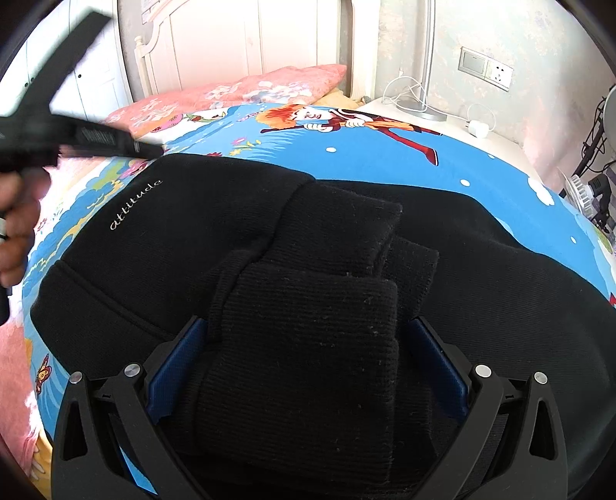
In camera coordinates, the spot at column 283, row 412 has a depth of 0.066 m.
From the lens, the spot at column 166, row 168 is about 0.170 m away.
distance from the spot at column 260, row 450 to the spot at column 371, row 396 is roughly 0.041 m
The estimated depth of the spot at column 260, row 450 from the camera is 0.054 m.
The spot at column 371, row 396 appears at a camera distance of 0.068 m.
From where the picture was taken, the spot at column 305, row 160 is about 0.248 m away.
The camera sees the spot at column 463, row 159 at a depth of 0.263 m.
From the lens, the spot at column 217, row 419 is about 0.063 m away.
